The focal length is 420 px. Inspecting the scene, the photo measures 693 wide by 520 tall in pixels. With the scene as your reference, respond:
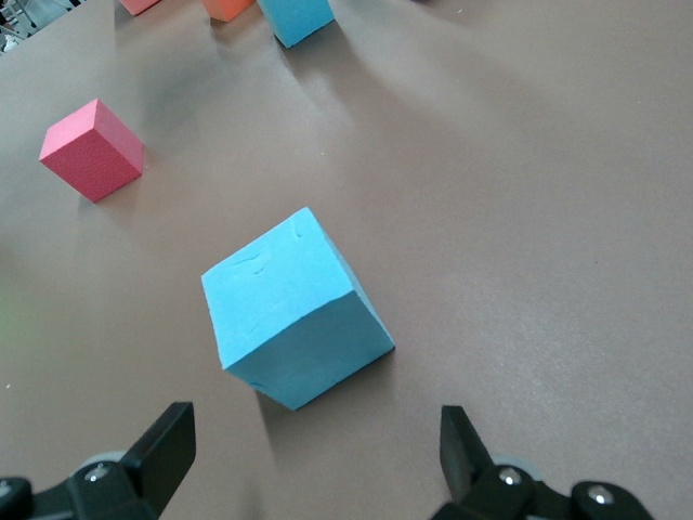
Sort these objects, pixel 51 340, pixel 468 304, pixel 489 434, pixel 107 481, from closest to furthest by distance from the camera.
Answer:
pixel 107 481
pixel 489 434
pixel 468 304
pixel 51 340

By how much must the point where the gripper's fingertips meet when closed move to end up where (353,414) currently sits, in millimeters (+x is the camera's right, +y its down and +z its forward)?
(13, 14, 40)

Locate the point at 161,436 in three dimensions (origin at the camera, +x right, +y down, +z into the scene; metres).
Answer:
(-0.056, 0.052, 0.125)

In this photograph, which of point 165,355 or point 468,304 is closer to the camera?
point 468,304

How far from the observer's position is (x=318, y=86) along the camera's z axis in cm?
37.8

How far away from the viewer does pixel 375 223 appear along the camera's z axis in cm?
26.4

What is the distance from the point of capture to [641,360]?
0.558ft

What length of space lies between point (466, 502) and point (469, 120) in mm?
248

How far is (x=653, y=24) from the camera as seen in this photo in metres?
0.268

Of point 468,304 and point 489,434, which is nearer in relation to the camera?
point 489,434

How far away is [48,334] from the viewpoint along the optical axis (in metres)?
0.327

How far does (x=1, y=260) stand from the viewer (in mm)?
421

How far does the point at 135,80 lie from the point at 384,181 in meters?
0.456

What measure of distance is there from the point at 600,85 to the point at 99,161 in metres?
0.407

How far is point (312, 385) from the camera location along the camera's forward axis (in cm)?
20.5

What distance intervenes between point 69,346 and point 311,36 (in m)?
0.367

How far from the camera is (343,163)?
12.08 inches

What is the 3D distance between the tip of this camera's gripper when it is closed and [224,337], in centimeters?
5.2

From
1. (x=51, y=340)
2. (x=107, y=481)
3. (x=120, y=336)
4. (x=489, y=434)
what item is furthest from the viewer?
(x=51, y=340)

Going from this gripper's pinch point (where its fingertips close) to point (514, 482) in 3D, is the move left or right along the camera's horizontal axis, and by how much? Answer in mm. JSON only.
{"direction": "right", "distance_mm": 51}

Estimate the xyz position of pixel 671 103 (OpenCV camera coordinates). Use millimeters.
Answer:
(179, -88, 231)

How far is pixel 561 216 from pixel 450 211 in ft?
0.193

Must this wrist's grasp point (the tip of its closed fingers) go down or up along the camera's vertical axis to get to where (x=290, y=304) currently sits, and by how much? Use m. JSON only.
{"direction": "up", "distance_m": 0.042}

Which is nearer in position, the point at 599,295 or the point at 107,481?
the point at 107,481

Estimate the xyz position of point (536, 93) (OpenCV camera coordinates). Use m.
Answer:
(0.123, -0.110, 0.272)

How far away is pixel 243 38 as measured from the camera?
500 millimetres

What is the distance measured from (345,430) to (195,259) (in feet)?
0.583
